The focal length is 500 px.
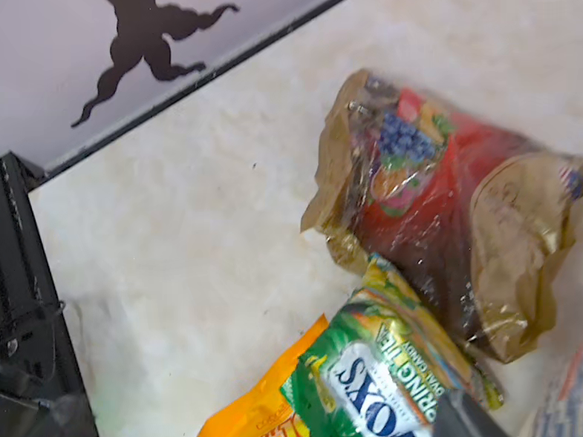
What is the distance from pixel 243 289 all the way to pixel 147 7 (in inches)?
12.68

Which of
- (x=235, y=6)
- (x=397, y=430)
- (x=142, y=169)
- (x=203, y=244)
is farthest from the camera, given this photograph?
(x=235, y=6)

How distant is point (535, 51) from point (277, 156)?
29.9 cm

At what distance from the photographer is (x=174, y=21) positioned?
0.578m

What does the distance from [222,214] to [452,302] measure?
23.3 centimetres

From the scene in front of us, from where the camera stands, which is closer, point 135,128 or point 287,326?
point 287,326

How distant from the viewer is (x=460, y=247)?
1.273ft

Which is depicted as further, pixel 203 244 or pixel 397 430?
pixel 203 244

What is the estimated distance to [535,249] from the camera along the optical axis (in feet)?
1.307

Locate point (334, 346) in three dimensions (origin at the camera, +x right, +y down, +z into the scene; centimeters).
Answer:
(2.5, 7.2, 32.6)

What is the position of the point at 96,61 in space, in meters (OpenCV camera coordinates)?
(-0.234, -0.175, 0.562)

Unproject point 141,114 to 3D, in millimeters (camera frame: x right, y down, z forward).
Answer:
(-204, -132, 650)

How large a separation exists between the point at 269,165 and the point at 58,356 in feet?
0.854

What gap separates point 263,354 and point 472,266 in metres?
0.185

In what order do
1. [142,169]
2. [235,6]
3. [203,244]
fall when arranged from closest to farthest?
[203,244] < [142,169] < [235,6]

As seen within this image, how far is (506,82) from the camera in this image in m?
0.525

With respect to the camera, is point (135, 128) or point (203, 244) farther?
point (135, 128)

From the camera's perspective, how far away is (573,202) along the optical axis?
0.458 meters

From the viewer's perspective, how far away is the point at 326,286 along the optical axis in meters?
0.462

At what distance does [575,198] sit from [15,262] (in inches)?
21.14

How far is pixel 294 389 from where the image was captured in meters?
0.331

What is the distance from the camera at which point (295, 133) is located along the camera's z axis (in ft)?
1.763

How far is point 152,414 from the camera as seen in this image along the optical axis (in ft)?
1.442
